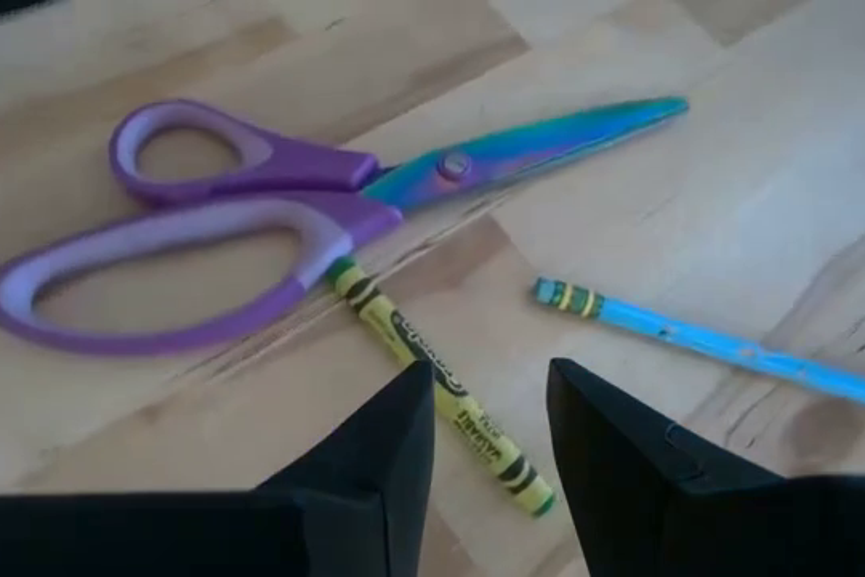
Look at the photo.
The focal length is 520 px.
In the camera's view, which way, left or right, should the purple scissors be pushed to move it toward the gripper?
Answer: right
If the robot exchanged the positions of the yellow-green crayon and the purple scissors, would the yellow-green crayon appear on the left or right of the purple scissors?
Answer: left
